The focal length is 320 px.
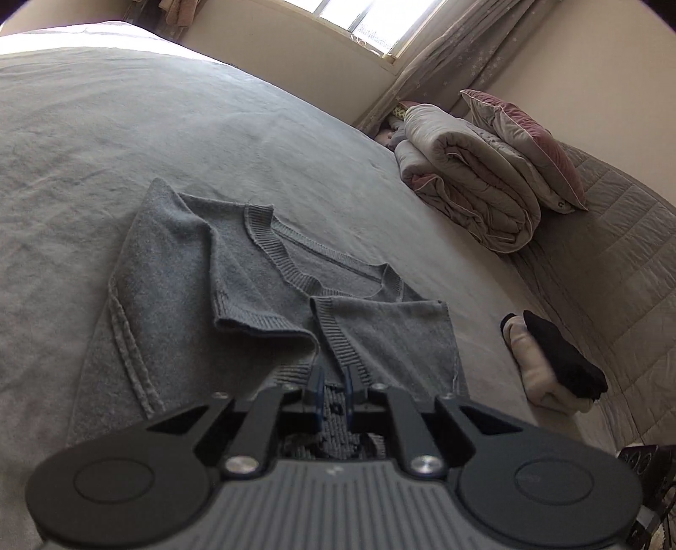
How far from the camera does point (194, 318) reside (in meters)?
0.161

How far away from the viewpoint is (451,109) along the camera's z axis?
189.2cm

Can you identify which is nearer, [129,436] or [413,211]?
[129,436]

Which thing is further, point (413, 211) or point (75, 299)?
point (413, 211)

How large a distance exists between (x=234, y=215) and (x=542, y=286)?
0.969 metres

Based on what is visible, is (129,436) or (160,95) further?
(160,95)

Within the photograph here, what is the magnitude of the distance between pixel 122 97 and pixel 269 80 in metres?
1.861

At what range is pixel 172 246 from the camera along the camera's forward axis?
17.9cm

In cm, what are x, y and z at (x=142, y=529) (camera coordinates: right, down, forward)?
(-3.3, 4.0, 3.6)

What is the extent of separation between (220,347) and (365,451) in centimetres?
10.0

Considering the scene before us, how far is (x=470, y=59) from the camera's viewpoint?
1.613 metres

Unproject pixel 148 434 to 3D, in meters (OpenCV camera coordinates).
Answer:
(-0.046, 0.034, 0.063)

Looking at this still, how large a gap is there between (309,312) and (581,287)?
935 millimetres

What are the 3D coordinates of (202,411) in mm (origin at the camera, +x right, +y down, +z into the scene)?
(-38, 33, 82)

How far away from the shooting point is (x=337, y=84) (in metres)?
1.817

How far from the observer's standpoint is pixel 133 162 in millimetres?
235

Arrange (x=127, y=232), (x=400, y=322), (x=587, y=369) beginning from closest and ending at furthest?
1. (x=127, y=232)
2. (x=400, y=322)
3. (x=587, y=369)

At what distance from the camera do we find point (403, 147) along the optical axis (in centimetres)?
108.3

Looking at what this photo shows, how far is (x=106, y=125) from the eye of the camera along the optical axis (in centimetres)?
25.0

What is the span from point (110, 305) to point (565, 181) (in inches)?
45.35

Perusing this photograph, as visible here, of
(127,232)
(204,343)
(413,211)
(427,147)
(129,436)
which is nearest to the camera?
(129,436)

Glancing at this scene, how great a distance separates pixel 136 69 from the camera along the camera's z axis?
432 millimetres

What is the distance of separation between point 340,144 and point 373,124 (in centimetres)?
137.1
